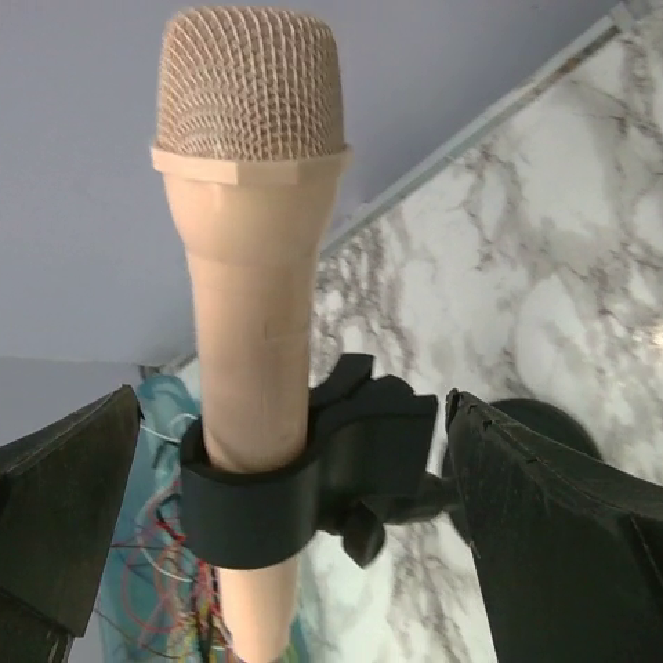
Taken left-right from the claw, the beige microphone at (250,152) is located 0.8 centimetres to the left.
The approach-axis offset between the TCP and the beige microphone at (250,152) is 2.6 centimetres.
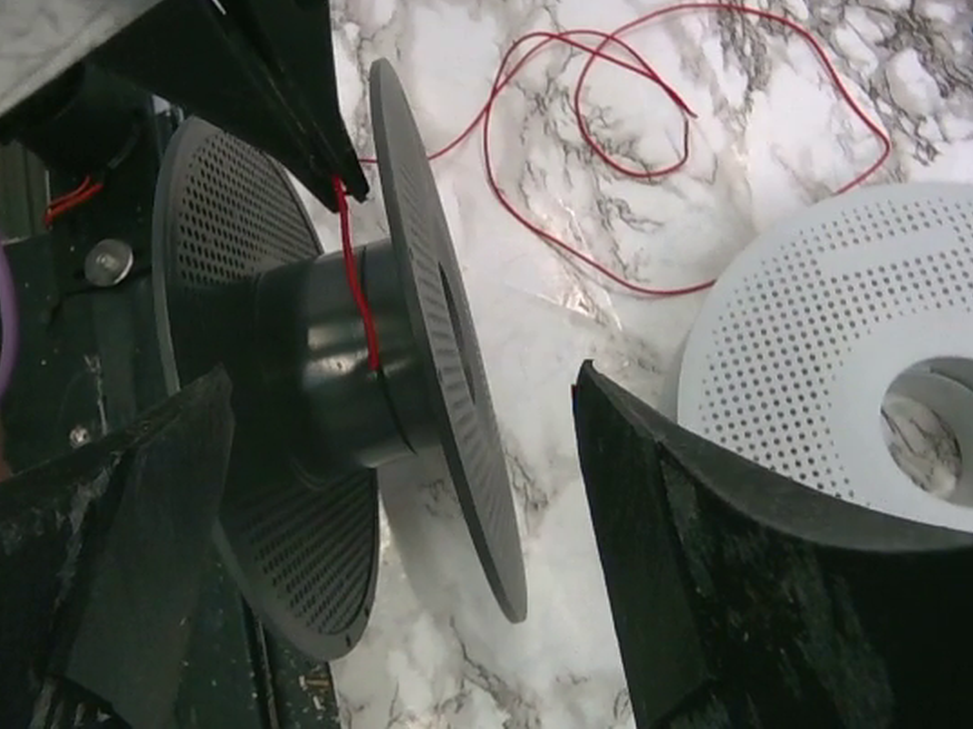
Taken left-right from the claw, the white spool at (870,294) is located 17.7 centimetres to the right.
The approach-axis offset between the TCP and the white spool at (870,294) is 9.5 centimetres.
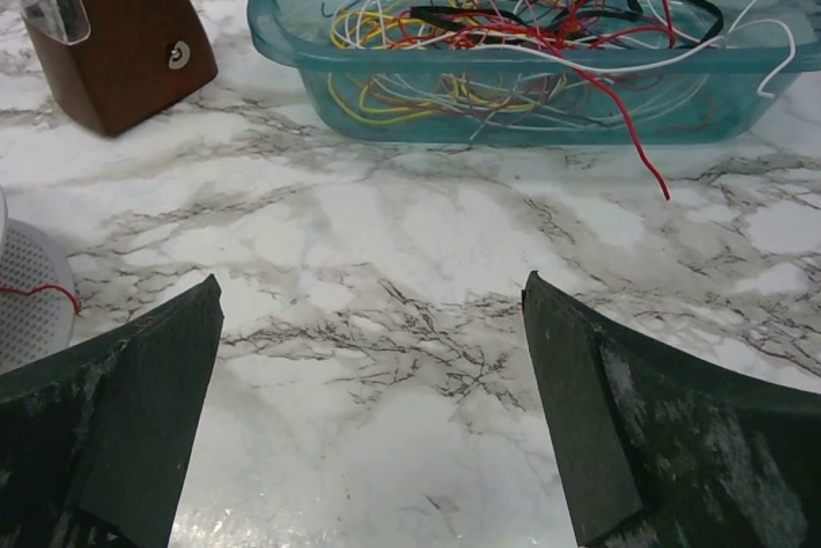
Taken left-right from the claw, the metronome at (115,33) is located 17.5 centimetres to the left.
The approach-axis offset between the TCP and the metronome at (115,33) is 24.2 centimetres.
